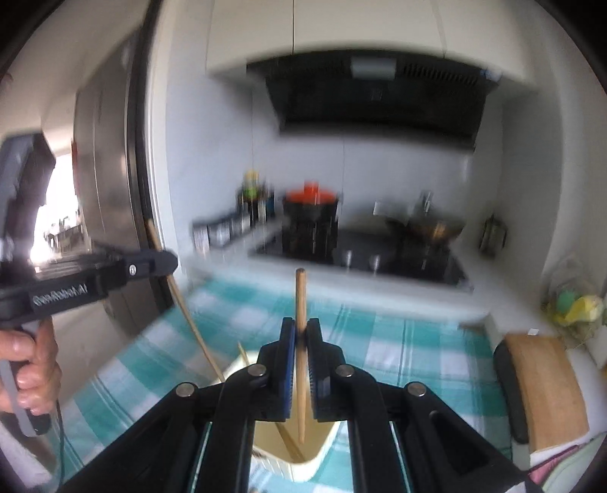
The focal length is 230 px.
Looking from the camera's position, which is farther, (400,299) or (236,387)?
(400,299)

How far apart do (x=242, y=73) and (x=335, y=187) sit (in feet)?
2.299

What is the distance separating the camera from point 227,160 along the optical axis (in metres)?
0.966

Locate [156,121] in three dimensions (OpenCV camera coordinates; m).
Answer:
(-0.460, -0.453, 0.547)

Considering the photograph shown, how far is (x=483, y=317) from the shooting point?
48.4 cm

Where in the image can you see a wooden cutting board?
(546, 387)

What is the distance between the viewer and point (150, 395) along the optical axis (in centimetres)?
34.1

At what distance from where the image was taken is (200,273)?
0.801 m

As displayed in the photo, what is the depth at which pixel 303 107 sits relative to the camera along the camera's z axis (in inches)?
32.65

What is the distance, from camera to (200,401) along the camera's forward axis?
0.065m

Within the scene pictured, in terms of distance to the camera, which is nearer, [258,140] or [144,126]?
[144,126]

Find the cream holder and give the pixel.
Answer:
(307, 453)

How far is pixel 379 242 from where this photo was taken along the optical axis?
2.974 feet

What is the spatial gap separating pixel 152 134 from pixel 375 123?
2.736ft

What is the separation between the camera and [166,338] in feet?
1.635

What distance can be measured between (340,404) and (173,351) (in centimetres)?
52.4

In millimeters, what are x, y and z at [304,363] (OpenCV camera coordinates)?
(3, 55, 118)

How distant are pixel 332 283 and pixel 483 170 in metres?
0.917

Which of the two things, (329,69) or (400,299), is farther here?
(329,69)
